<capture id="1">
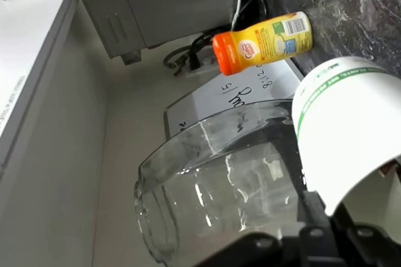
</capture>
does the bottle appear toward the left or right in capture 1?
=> right
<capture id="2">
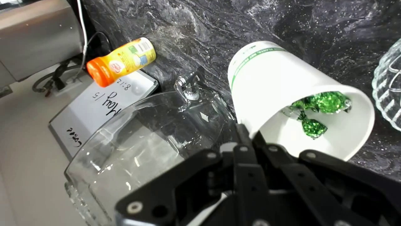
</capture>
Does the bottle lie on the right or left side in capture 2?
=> left
